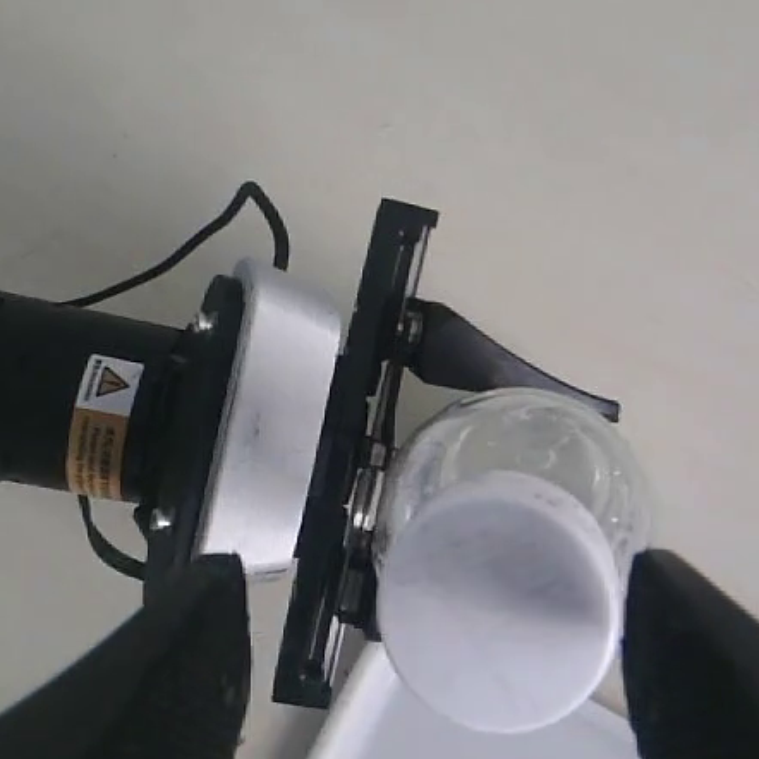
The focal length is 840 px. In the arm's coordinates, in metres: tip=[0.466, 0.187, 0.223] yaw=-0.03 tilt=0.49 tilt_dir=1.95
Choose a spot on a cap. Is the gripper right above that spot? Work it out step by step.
Cap: pixel (498, 601)
Where the gripper would land: (448, 607)
Gap right in the image ≈ 0.008 m
Gap up in the image ≈ 0.001 m
Image right, in the arm's axes = (cos(yaw), sin(yaw)) = (cos(-0.03), sin(-0.03)) = (1.000, -0.030)
Image up, in the arm's axes = (-sin(yaw), cos(yaw)) = (0.030, 1.000)
Move = gap right · image right + gap up · image up = 0.008 · (1.000, -0.030) + 0.001 · (0.030, 1.000) = (0.008, 0.001) m
New position = tip + move = (0.466, 0.187) + (0.008, 0.001) = (0.474, 0.188) m
Distance to move = √(0.008² + 0.001²) = 0.008 m
Lined up (within 0.02 m)? 0.008 < 0.02, so yes
